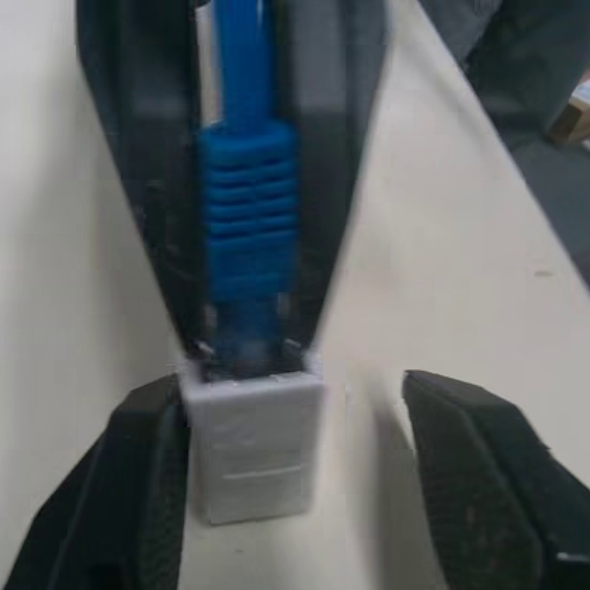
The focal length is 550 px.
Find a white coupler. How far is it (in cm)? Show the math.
Pixel: (252, 447)
Opposite edges: (193, 449), (316, 446)
Apparent size = sqrt((316 - 193)^2 + (449 - 446)^2) = 123 px
Actual size: about 2.0 cm
Depth = focal length * actual size / apparent size = 550 * 2.0 / 123 = 8.9 cm
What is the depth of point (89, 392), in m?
0.115
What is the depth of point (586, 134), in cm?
119.3
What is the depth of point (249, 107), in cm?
6.3
